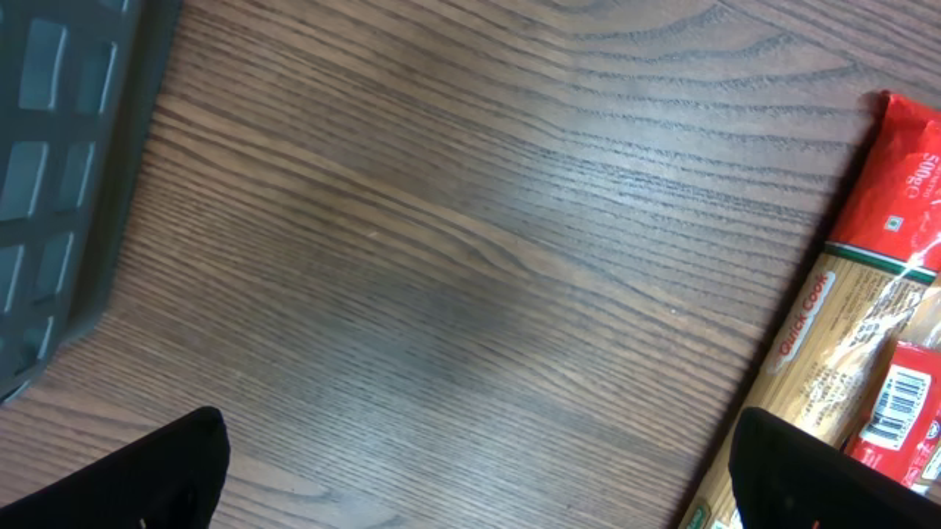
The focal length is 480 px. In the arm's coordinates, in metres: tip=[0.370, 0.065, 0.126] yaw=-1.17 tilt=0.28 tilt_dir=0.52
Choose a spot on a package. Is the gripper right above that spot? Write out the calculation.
Package: at (874, 272)
Going straight down, the gripper lands at: (480, 288)
Error right in the picture ≈ 0.164 m
Error up in the picture ≈ 0.014 m
Picture right, in the arm's axes = (cos(yaw), sin(yaw)) = (cos(-1.17), sin(-1.17)) = (0.390, -0.921)
Picture up, in the arm's axes = (-sin(yaw), cos(yaw)) = (0.921, 0.390)
Move = error right × picture right + error up × picture up = 0.164 × (0.390, -0.921) + 0.014 × (0.921, 0.390) = (0.077, -0.146) m
Target = tip + move = (0.370, 0.065) + (0.077, -0.146) = (0.447, -0.081) m
Distance to move = √(0.077² + (-0.146)²) = 0.165 m
Lined up (within 0.02 m)? 0.165 ≥ 0.02, so no
